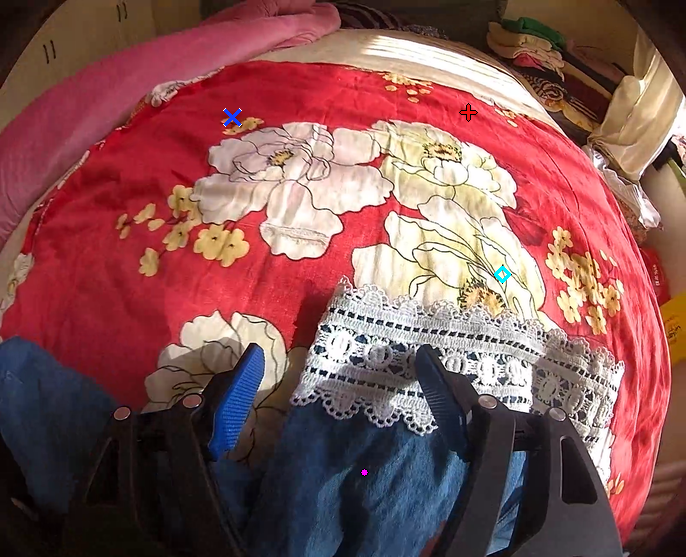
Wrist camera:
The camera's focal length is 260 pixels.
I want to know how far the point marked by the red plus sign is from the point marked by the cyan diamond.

279 millimetres

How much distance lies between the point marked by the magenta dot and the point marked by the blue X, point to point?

354 millimetres

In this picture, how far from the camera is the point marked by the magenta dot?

90 millimetres

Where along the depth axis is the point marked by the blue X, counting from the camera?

254 millimetres

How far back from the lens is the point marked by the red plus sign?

288 millimetres

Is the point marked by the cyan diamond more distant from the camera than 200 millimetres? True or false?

False

